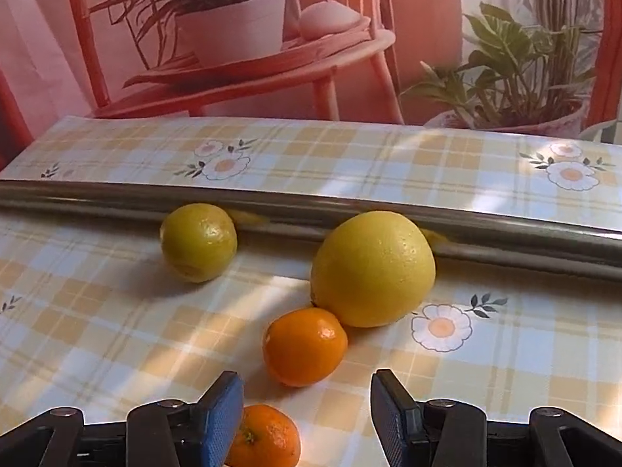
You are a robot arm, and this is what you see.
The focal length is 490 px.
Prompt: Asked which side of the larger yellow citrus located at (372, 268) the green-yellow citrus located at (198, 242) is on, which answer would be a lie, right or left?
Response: Right.

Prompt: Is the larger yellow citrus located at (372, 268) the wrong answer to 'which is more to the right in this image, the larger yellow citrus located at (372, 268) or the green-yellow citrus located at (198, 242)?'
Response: No.

